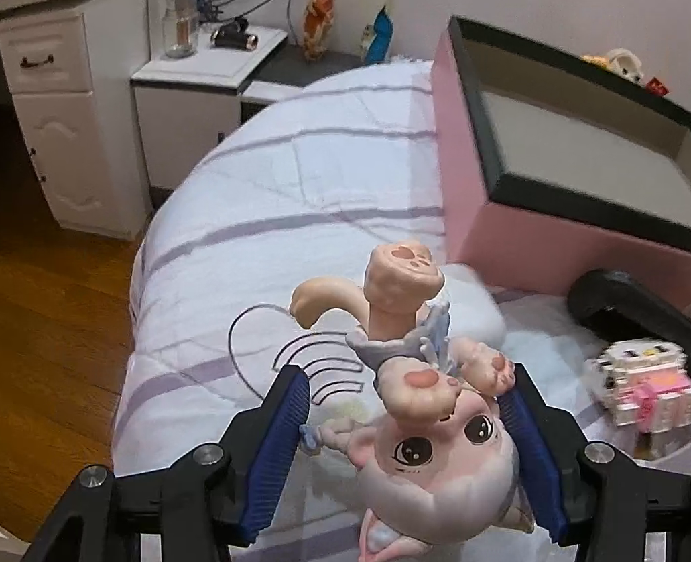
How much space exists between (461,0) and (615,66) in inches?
17.90

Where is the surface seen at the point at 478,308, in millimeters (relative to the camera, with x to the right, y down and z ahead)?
(51, 11, 155)

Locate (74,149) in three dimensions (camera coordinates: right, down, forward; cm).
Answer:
(-68.4, -31.0, 82.9)

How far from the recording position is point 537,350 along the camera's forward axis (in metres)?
0.165

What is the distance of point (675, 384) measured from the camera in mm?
118

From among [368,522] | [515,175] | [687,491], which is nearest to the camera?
[687,491]

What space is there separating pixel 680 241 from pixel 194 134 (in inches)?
40.26

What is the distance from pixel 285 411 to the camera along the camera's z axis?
99 mm

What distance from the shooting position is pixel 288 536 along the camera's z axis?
111 millimetres

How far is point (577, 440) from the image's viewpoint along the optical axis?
7.5 centimetres

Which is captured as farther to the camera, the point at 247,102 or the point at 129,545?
the point at 247,102

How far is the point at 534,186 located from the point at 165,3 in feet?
3.376

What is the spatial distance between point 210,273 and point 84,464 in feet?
2.767

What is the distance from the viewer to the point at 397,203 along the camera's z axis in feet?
0.691

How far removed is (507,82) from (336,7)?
35.96 inches

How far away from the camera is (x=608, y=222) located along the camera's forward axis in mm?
149

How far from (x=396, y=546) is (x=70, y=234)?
1.319m

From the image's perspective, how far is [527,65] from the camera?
30.3 centimetres

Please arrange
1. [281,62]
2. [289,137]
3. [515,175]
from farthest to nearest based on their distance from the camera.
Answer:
1. [281,62]
2. [289,137]
3. [515,175]

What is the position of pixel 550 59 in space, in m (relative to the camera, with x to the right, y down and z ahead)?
(0.177, -0.197, 0.295)

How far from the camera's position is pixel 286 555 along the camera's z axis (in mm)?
107

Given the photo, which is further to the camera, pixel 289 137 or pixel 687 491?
pixel 289 137

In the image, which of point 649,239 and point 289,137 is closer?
point 649,239
